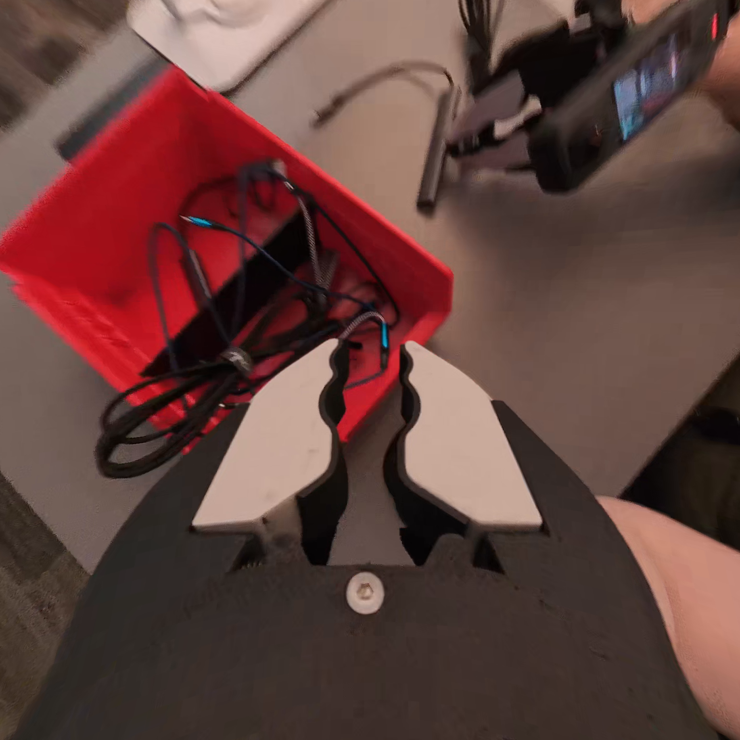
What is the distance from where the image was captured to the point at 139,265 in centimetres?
33.5

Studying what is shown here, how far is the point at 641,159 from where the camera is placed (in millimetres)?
329

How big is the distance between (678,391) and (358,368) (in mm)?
304

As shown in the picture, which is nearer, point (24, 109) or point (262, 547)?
point (262, 547)

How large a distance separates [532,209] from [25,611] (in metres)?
1.71

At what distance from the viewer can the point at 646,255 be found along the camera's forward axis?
0.32 m

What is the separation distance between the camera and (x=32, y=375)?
34.5 cm

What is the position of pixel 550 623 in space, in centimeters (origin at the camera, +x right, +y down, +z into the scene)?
(2.6, 3.6, 4.7)

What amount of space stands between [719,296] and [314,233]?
39.6 cm

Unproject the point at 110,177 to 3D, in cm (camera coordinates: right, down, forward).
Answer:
(-21.5, -16.0, 27.2)

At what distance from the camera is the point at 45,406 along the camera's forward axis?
0.34m

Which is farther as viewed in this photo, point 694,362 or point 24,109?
point 24,109

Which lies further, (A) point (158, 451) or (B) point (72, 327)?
(B) point (72, 327)

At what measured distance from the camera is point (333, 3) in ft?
1.24

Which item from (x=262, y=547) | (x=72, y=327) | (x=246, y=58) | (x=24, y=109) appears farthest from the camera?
(x=24, y=109)

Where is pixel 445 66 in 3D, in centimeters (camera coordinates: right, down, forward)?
(8.5, -33.9, 35.8)

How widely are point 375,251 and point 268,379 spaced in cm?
14.7

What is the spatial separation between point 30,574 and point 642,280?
170.7 cm

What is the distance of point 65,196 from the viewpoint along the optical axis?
258 mm

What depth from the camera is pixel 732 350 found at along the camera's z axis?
0.30 meters

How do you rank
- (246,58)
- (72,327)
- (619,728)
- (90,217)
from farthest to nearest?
(246,58) > (90,217) > (72,327) > (619,728)

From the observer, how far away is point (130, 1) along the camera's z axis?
1286mm

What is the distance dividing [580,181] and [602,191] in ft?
0.64
